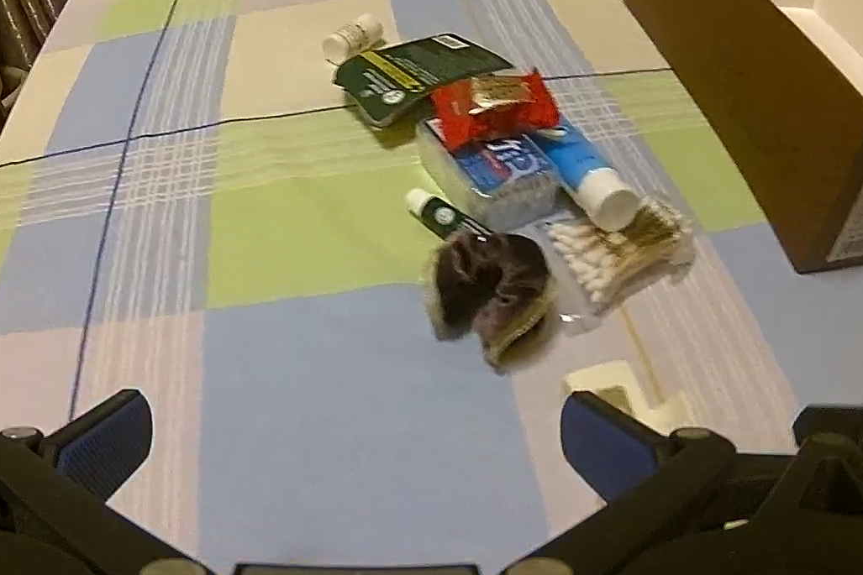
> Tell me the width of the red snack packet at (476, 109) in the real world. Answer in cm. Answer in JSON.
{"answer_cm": 3.7}
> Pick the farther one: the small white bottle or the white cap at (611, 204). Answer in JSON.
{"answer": "small white bottle"}
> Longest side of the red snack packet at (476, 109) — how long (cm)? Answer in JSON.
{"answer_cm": 6.7}
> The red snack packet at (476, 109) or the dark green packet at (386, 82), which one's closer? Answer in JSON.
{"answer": "red snack packet"}
